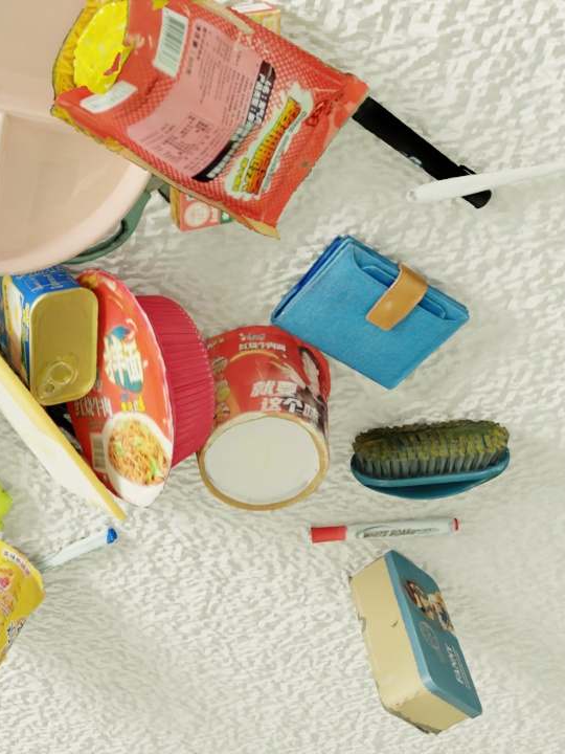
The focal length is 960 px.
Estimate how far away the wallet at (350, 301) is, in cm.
80.5
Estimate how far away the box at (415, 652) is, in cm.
94.5
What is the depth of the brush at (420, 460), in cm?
88.7
